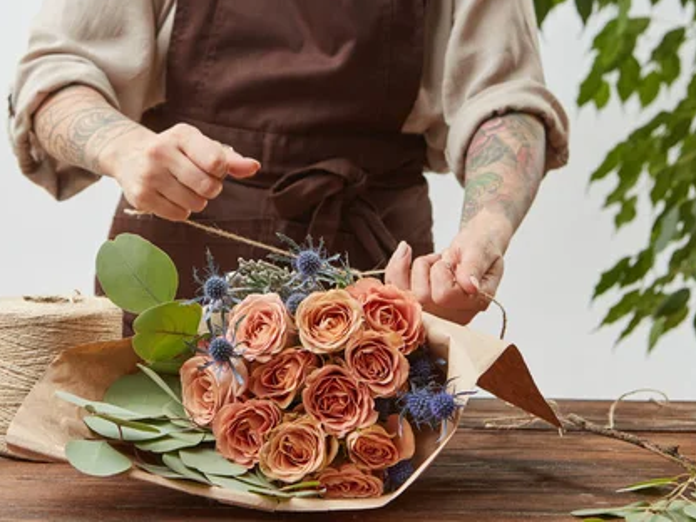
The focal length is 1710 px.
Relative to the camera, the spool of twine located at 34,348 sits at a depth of 1.4 metres.
